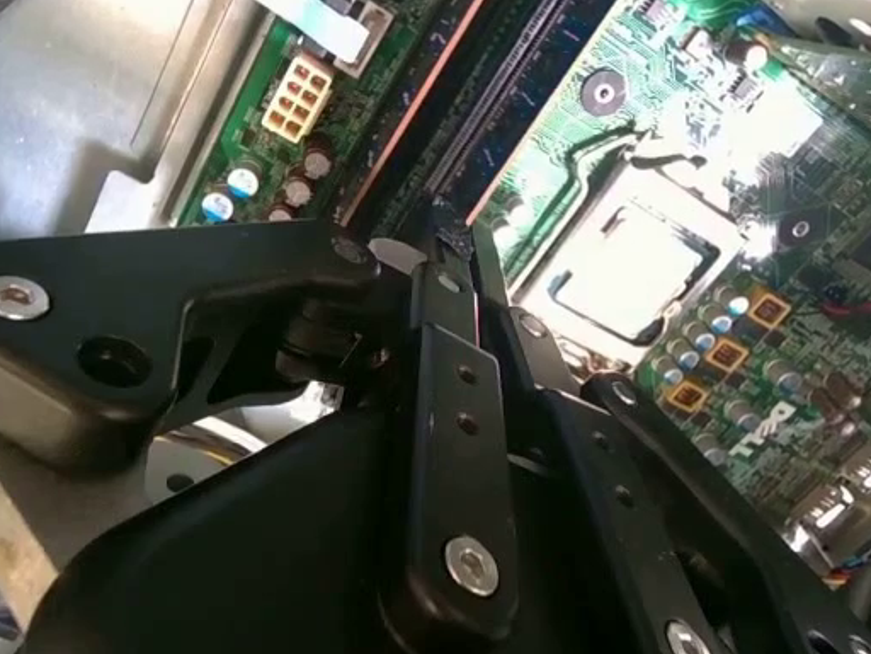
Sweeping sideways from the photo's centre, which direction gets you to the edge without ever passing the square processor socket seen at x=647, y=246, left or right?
Left
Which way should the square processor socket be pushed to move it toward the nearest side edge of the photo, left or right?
Right
